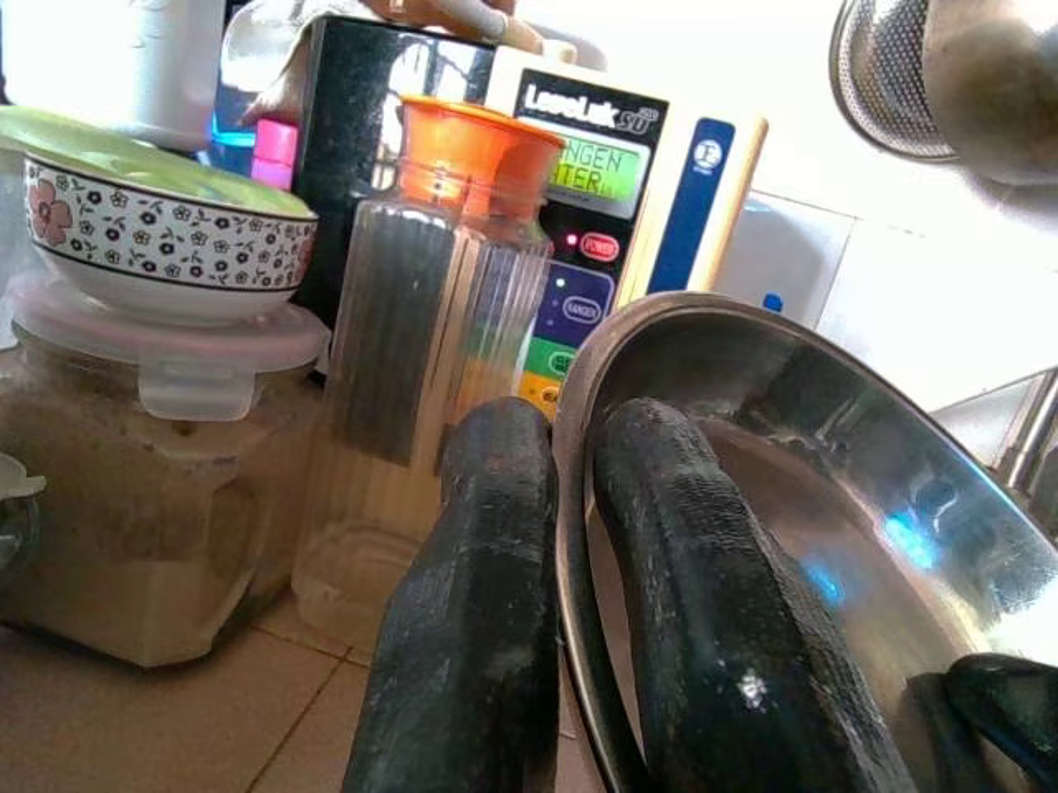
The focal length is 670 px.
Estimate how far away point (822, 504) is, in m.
0.198
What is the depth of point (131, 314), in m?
0.233
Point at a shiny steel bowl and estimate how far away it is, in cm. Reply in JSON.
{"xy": [931, 570], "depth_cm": 19.6}
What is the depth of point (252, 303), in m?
0.254
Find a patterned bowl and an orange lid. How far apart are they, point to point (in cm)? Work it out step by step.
Patterned bowl: pixel (162, 255), depth ≈ 22.6 cm
Orange lid: pixel (498, 157), depth ≈ 26.2 cm
Offset across the image ≈ 12.3 cm
Depth offset = 26.2 - 22.6 = 3.6 cm
Total distance = sqrt(offset across the image^2 + depth offset^2) = sqrt(12.3^2 + 3.6^2) = 12.8 cm
